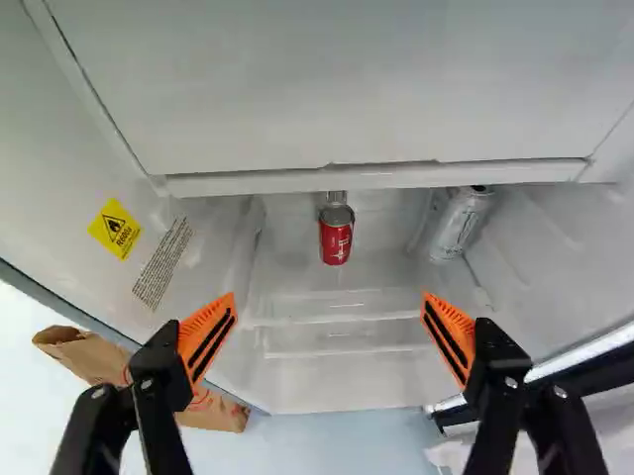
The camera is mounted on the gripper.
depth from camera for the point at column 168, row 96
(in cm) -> 13.0 centimeters
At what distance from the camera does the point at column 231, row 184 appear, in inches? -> 7.0 inches
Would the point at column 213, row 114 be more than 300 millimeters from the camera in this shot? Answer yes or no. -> No
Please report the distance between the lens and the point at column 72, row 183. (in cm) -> 12.3 centimeters
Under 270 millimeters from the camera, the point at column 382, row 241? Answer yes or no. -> No
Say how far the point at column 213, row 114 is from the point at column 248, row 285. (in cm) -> 30.2 centimeters
